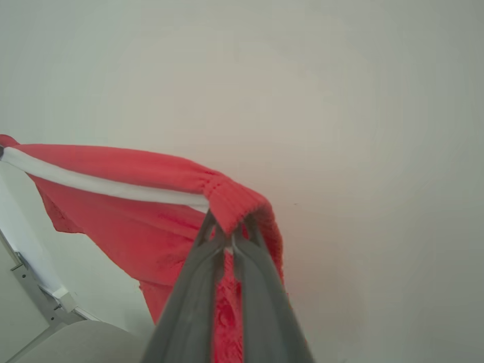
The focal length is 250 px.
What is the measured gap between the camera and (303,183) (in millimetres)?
279

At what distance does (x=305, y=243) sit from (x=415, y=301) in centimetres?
12.4

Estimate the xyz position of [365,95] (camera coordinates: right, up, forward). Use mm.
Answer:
(110, 76, 229)

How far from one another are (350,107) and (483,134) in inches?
3.97

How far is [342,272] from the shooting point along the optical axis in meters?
0.28

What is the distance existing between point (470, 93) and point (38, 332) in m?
1.47

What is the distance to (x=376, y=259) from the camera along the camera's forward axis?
10.04 inches

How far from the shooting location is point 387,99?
0.729 feet

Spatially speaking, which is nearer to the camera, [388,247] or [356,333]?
[388,247]

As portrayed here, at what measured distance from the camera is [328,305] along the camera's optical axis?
30.4 centimetres

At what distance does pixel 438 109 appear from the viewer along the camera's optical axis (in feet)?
0.67

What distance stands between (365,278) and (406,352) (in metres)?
0.10

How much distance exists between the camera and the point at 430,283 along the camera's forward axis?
23.2cm

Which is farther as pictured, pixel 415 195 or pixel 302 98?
pixel 302 98

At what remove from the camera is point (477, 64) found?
7.50 inches

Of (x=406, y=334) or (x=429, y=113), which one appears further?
(x=406, y=334)

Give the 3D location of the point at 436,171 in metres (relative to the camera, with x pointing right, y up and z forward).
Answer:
(0.161, 0.008, 0.207)

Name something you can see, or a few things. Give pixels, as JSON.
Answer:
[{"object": "ribbed hem", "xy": [231, 200]}]
